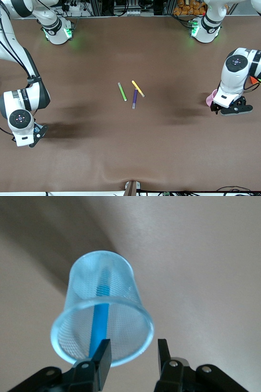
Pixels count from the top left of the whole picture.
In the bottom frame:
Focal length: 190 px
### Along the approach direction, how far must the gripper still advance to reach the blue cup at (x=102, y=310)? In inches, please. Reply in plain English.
Ignoring sideways offset, the blue cup at (x=102, y=310) is ahead of the fingertips along the gripper's axis by 1.0 inches.

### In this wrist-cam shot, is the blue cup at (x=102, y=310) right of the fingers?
No

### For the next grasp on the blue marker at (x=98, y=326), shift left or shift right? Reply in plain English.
Relative to the gripper, the blue marker at (x=98, y=326) is on the left.

